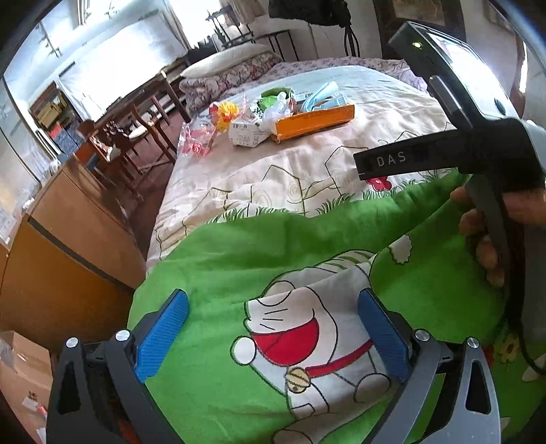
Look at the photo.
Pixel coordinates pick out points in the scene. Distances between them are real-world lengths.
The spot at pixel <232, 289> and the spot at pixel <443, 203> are 179 millimetres apart.
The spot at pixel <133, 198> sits 1459 millimetres from the camera.
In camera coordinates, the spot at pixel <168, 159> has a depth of 1426 millimetres.
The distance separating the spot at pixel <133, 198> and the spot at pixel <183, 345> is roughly 1804 millimetres.
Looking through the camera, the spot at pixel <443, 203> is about 136 millimetres away.
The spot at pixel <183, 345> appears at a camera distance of 93 millimetres.
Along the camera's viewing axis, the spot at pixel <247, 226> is 158 millimetres out.
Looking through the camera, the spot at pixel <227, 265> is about 133 millimetres away.
